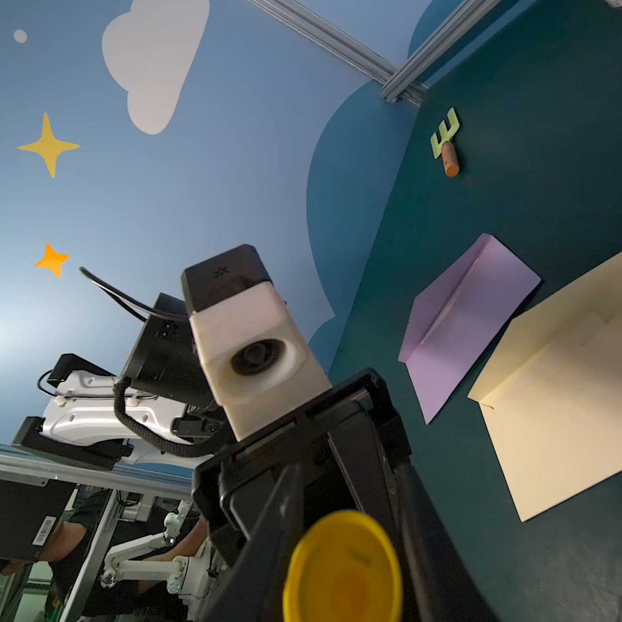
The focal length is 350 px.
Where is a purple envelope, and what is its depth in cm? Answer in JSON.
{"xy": [468, 303], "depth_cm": 45.2}
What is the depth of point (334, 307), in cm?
82.4
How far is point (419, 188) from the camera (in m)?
0.695
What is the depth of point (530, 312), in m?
0.300
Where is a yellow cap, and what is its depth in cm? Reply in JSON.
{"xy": [343, 575], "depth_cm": 7.5}
